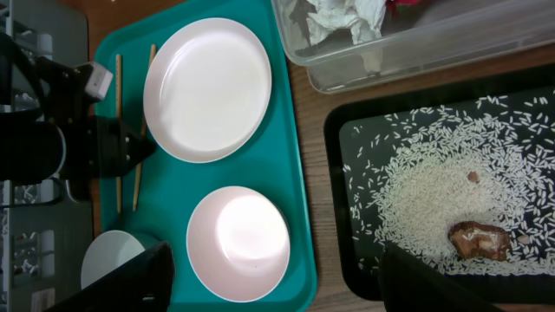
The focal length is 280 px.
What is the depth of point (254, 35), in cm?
33.4
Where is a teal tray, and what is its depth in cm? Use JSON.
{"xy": [263, 168], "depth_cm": 34.1}
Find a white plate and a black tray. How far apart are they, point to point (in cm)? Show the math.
White plate: pixel (209, 77), depth ≈ 37.1 cm
Black tray: pixel (525, 289), depth ≈ 24.8 cm
Difference in the image plane ≈ 38.0 cm
Depth difference = 37.1 − 24.8 = 12.3 cm
Total distance = √(difference in the image plane² + depth difference²) = √(38.0² + 12.3²) = 39.9 cm
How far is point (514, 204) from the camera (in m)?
0.25
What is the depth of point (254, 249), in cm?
33.3
